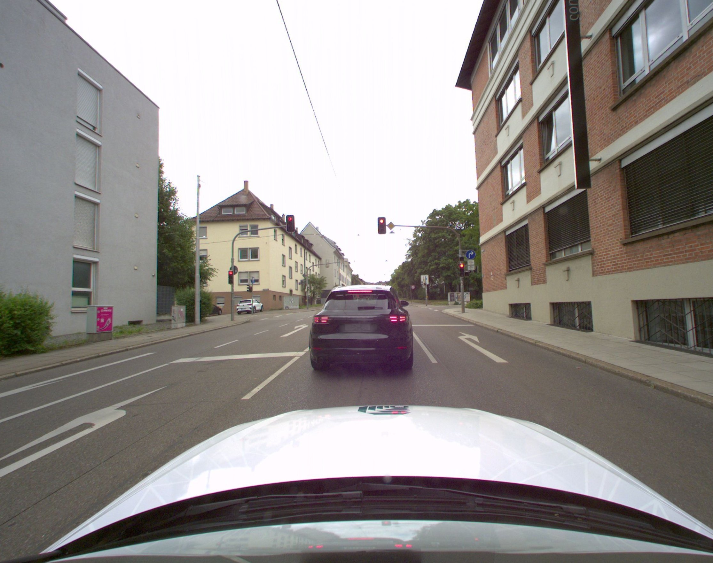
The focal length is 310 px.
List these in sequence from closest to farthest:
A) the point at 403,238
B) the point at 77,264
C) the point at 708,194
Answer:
the point at 708,194 → the point at 77,264 → the point at 403,238

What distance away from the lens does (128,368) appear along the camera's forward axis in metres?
7.57

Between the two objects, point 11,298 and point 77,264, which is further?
point 77,264

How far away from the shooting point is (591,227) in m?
8.94

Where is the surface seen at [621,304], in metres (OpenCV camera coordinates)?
(7.13, 0.60, 7.79)

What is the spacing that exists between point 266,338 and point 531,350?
861 cm

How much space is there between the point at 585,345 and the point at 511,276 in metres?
8.25

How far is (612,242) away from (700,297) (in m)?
2.59

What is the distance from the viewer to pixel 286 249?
150ft

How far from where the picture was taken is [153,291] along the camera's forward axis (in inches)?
734

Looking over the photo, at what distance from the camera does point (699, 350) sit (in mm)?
5761

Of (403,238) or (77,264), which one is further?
(403,238)

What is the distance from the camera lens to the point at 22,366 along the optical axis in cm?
829

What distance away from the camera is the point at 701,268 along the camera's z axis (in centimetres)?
570

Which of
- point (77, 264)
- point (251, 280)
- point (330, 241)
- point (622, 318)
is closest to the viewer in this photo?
point (622, 318)

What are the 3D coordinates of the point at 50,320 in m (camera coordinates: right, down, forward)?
(-9.43, 1.21, 10.37)

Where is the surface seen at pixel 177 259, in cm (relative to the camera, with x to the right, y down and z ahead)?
(-1107, -133, 2039)

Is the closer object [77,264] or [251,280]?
[77,264]

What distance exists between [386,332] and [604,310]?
730 centimetres

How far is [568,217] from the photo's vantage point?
406 inches

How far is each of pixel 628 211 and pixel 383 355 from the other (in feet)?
25.6

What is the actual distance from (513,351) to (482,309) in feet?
43.3

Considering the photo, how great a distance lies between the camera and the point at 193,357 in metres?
8.46
